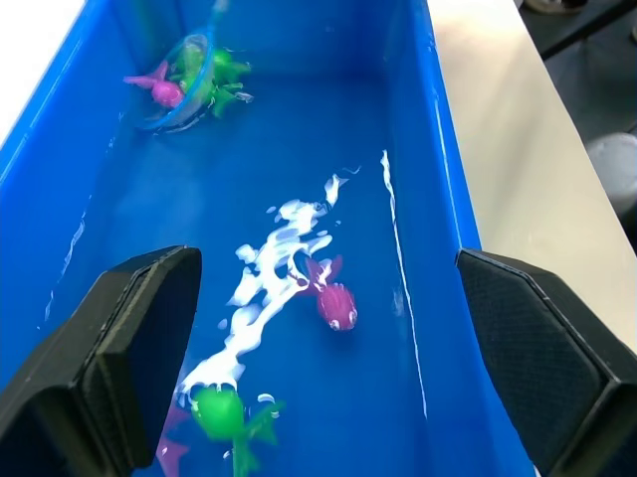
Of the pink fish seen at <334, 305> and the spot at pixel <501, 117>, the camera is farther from the spot at pixel <501, 117>.
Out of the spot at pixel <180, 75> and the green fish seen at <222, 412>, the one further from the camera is the spot at pixel <180, 75>.
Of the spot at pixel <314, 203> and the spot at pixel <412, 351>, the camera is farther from the spot at pixel <314, 203>.
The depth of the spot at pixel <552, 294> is 0.067 meters.
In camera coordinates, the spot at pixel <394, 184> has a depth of 0.219 meters.
